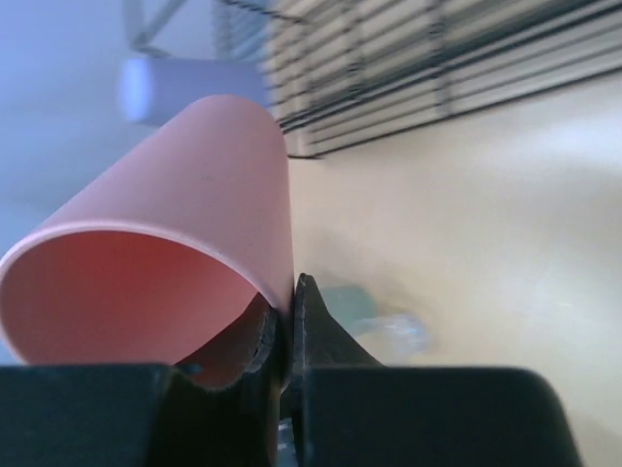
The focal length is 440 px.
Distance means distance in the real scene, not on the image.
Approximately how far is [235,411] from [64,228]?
7.4 centimetres

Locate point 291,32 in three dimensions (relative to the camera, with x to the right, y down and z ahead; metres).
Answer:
(-0.030, -0.302, 0.644)

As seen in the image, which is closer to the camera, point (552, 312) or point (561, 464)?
point (561, 464)

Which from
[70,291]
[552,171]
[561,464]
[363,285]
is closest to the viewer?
[561,464]

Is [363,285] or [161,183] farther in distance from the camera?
[363,285]

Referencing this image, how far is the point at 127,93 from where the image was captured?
1.394 ft

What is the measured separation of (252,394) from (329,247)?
21.89 inches

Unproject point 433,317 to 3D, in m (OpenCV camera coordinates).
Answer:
(0.137, 0.094, 0.487)

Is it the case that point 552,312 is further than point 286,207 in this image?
Yes

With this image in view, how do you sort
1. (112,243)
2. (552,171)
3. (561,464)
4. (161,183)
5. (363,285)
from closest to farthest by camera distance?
1. (561,464)
2. (161,183)
3. (112,243)
4. (552,171)
5. (363,285)

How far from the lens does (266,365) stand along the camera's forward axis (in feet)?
0.25

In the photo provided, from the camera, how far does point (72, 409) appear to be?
0.03 m

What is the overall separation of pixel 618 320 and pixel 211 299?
0.34 metres

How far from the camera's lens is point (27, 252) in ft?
0.37

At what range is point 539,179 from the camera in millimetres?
384

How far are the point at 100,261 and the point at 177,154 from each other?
51 mm

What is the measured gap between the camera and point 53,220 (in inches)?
4.02

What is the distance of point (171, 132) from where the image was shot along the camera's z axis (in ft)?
0.50

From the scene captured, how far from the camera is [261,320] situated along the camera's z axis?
0.333 ft

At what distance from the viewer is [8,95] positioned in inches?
21.15

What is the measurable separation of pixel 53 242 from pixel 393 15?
0.48 m

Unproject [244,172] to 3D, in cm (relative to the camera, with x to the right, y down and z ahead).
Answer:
(-2.2, -2.0, 14.0)

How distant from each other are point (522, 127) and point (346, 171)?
23.5 cm
